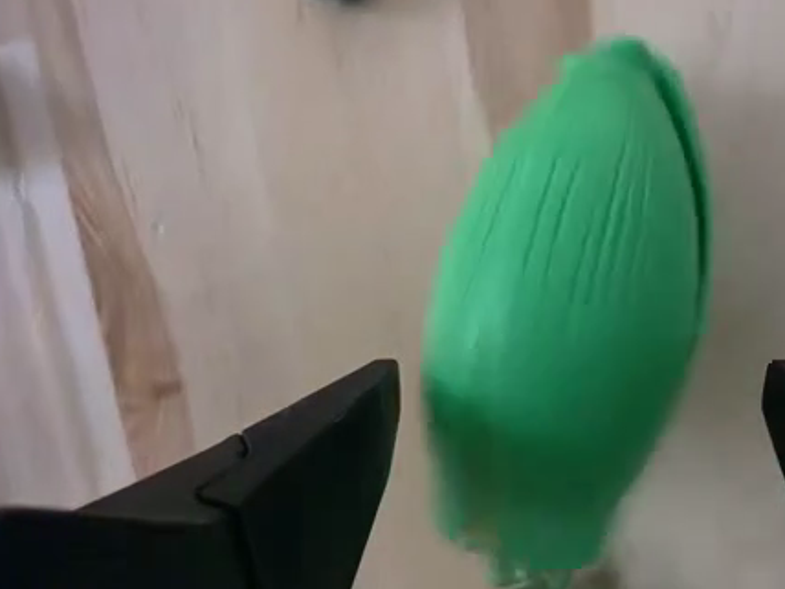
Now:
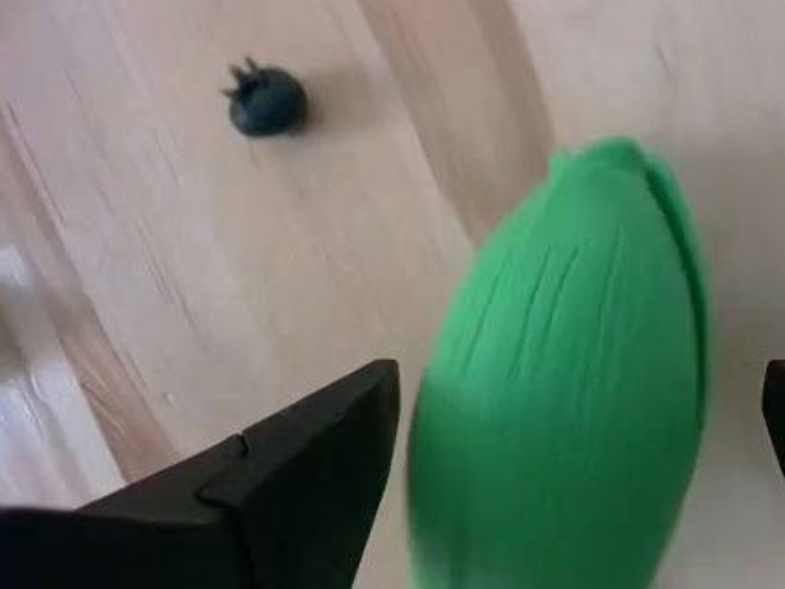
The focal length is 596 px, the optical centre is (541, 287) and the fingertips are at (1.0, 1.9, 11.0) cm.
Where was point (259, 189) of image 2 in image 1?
[298, 46]
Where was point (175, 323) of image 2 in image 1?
[182, 156]
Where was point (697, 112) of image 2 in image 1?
[733, 69]
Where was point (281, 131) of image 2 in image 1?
out of view
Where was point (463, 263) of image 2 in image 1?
[478, 163]
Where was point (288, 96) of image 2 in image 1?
out of view
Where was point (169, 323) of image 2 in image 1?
[177, 155]
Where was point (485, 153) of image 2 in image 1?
[524, 61]
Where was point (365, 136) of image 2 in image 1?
[415, 20]
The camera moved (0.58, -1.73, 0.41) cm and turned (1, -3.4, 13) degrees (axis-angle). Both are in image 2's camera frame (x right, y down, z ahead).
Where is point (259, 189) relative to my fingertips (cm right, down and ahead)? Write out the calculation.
In image 1: (298, 46)
Lens distortion: small
Corrected for the turn = (298, 46) rotated by (-1, 3.4, -13) degrees = (294, 118)
Parallax in y = 118 − 189 = -71 px
Pixels from centre = 118 − 287 = -169 px
Depth = (focal length × move down − pixels from centre × move ahead) / parallax = (596 × (-1.73) − (-169) × 0.41) / (-71) = (-1031.08 − (-69.29)) / (-71) = -961.79 / (-71) = 13.5 cm
Right of the camera = (x − centre x) × depth / focal length = (259 − 541) × 13.5 / 596 = -6.4 cm
Down from the camera = (y − centre y) × depth / focal length = (189 − 287) × 13.5 / 596 = -2.2 cm
Offset = (right, down, depth) − fingertips = (-6.4, -2.2, 13.5) − (1.0, 1.9, 11.0) = (-7.4, -4.1, 2.5) cm
Would the fingertips close on that exact spot? no
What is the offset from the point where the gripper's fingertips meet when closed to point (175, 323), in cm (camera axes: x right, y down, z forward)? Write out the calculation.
In image 1: (182, 156)
Lens distortion: small
Corrected for the turn = (182, 156) rotated by (-1, 3.4, -13) degrees = (211, 248)
Parallax in y = 248 − 323 = -75 px
Pixels from centre = 248 − 287 = -39 px
Depth = (focal length × move down − pixels from centre × move ahead) / parallax = (596 × (-1.73) − (-39) × 0.41) / (-75) = (-1031.08 − (-15.99)) / (-75) = -1015.09 / (-75) = 13.5 cm
Right of the camera = (x − centre x) × depth / focal length = (175 − 541) × 13.5 / 596 = -8.3 cm
Down from the camera = (y − centre y) × depth / focal length = (323 − 287) × 13.5 / 596 = 0.8 cm
Offset = (right, down, depth) − fingertips = (-8.3, 0.8, 13.5) − (1.0, 1.9, 11.0) = (-9.3, -1.1, 2.5) cm
Would the fingertips close on that exact spot? no
